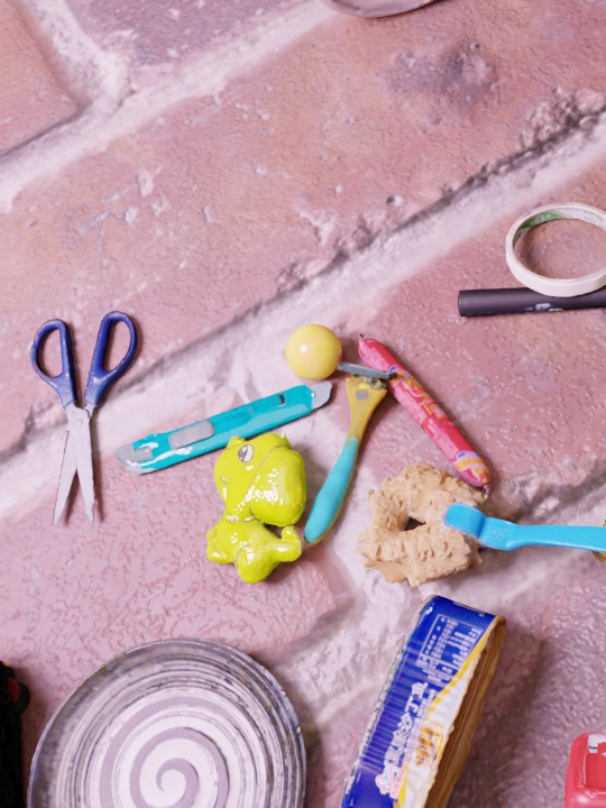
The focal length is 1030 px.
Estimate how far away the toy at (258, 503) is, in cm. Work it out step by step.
Edges: (264, 433), (251, 583)
Real size across the line of sight: about 10.2 cm
Apparent size = sqrt((264 - 251)^2 + (583 - 433)^2) = 151 px
Depth = focal length * real size / apparent size = 1030 * 10.2 / 151 = 69.6 cm
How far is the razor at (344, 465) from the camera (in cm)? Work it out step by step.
Edges: (370, 377), (305, 540)
Real size across the line of sight: about 12.1 cm
Apparent size = sqrt((370 - 305)^2 + (540 - 377)^2) = 175 px
Depth = focal length * real size / apparent size = 1030 * 12.1 / 175 = 71.2 cm
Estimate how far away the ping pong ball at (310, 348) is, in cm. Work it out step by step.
Edges: (284, 352), (342, 352)
Real size across the line of sight: about 4.1 cm
Apparent size = 342 - 284 = 58 px
Depth = focal length * real size / apparent size = 1030 * 4.1 / 58 = 72.8 cm
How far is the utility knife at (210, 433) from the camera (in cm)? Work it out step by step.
Edges: (121, 464), (332, 388)
Real size across the line of sight: about 16.0 cm
Apparent size = sqrt((332 - 121)^2 + (464 - 388)^2) = 224 px
Depth = focal length * real size / apparent size = 1030 * 16.0 / 224 = 73.6 cm
